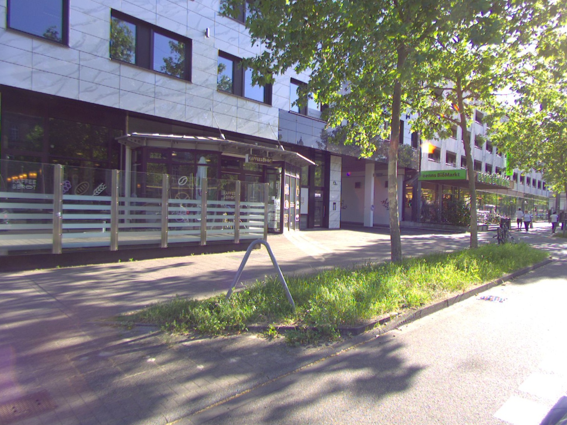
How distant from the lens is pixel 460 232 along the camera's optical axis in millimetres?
22202

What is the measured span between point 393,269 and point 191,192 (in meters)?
8.59

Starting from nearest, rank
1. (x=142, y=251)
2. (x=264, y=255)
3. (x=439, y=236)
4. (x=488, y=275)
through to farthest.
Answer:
(x=488, y=275) → (x=142, y=251) → (x=264, y=255) → (x=439, y=236)

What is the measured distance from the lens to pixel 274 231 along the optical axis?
16123 mm

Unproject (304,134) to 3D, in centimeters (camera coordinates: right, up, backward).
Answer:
(102, 371, -1822)

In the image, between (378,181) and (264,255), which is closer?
(264,255)

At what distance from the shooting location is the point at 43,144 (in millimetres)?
11524

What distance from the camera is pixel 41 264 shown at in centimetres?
762

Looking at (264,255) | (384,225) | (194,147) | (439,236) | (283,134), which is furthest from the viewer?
(384,225)

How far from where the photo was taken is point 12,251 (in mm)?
7266

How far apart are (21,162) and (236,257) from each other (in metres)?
14.1

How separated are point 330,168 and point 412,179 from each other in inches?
411

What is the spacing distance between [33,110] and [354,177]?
23.9 metres

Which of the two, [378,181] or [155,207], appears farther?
[378,181]

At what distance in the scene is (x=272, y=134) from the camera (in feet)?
55.1

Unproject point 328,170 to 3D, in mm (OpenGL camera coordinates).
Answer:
(2647, 2368, -21783)

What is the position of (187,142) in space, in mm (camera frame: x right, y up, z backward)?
(-3484, 2448, -13308)

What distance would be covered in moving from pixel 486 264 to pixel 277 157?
9334 mm

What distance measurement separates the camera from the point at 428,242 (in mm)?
15388

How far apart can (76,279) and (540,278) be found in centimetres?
978

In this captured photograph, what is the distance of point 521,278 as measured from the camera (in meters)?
8.48

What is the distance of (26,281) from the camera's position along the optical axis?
637 cm

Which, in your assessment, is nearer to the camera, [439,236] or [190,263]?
[190,263]
